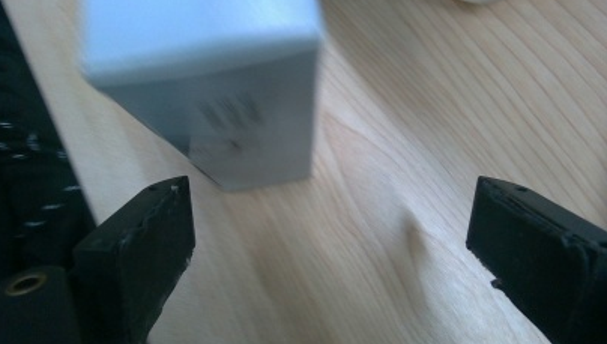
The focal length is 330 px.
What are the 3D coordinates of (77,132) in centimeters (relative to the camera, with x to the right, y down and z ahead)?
(-9.9, -1.7, 14.1)

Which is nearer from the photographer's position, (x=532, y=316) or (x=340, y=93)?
(x=532, y=316)

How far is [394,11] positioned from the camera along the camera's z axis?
0.153 metres

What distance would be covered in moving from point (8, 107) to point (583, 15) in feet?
1.023

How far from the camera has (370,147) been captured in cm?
13.7

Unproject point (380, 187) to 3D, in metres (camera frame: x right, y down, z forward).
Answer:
(0.032, 0.006, 0.133)

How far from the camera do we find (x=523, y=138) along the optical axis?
0.136m

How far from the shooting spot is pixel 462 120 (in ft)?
0.456

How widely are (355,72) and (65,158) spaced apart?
17.2 centimetres

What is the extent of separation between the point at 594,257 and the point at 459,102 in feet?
0.318

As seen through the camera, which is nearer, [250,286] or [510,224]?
[510,224]

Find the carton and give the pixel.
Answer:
(209, 89)

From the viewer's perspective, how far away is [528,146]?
135 millimetres

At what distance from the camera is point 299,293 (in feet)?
0.408

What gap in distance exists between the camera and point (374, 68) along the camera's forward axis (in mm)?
146

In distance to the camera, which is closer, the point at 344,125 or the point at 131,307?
the point at 131,307

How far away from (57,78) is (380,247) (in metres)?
0.161

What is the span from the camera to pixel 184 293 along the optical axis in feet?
0.411
